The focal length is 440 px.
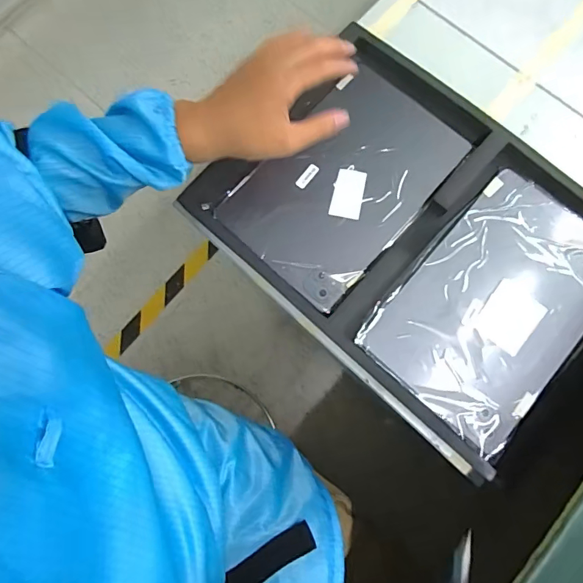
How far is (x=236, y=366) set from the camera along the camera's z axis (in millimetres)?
1055

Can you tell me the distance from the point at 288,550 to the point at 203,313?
65.5 cm

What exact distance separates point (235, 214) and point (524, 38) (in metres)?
0.417

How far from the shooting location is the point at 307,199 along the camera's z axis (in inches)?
18.77

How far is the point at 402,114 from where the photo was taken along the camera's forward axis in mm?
488

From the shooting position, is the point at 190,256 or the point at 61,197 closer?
the point at 61,197

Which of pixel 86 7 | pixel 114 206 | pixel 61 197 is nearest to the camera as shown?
pixel 61 197

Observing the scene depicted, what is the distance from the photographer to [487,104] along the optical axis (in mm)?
500

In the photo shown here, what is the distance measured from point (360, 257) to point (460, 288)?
109 millimetres

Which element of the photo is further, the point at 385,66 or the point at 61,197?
the point at 385,66

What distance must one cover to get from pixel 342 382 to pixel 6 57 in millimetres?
1265

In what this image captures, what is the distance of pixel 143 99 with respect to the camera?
389 millimetres

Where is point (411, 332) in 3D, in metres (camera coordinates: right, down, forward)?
(0.123, 0.041, 0.455)

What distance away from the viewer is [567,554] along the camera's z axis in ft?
1.068

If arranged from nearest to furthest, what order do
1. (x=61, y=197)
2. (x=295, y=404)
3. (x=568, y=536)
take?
(x=568, y=536), (x=61, y=197), (x=295, y=404)

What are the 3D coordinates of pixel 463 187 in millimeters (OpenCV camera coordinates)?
(187, -114, 465)

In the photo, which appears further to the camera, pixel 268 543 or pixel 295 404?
pixel 295 404

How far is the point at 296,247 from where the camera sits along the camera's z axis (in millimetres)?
469

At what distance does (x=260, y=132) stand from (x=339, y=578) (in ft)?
1.512

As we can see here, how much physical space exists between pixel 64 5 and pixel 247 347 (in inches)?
42.74

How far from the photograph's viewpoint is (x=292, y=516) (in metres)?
0.500

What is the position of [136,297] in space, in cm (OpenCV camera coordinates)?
(-37.2, 1.1, 106.8)

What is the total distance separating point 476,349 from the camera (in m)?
0.448
